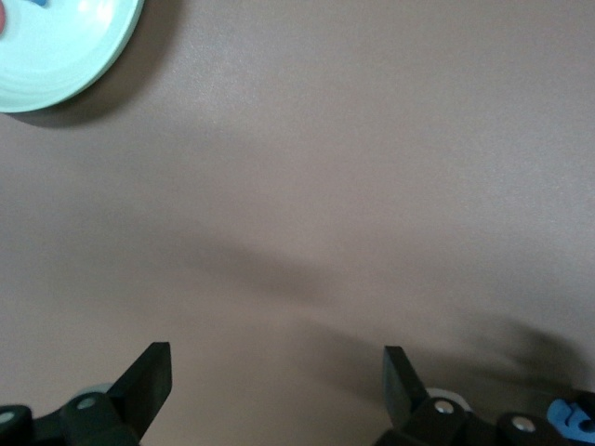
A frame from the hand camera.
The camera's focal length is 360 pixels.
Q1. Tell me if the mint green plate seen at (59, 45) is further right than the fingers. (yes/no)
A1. no

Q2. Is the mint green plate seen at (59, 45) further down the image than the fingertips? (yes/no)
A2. no

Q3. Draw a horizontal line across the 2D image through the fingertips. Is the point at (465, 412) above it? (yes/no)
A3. no

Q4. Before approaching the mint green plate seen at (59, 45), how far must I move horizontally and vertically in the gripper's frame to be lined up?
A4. 148 millimeters left and 174 millimeters up

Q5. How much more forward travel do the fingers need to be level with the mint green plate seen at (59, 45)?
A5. approximately 85 millimeters

